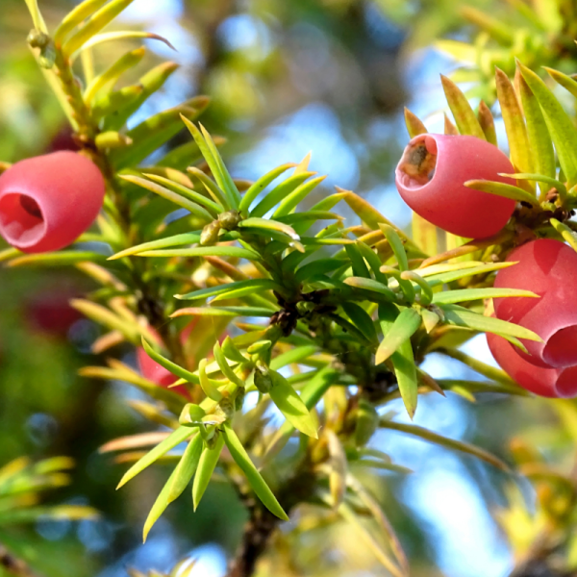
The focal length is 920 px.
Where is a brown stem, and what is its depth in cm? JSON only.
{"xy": [121, 208], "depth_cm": 9.8}
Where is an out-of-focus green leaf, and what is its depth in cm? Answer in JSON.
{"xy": [445, 442], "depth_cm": 9.5}
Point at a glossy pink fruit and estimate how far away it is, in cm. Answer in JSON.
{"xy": [446, 180], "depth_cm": 7.6}
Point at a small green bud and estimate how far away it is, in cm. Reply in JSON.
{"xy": [365, 422], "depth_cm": 8.8}
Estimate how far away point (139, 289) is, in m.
0.10
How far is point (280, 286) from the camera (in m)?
0.08
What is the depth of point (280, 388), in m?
0.08
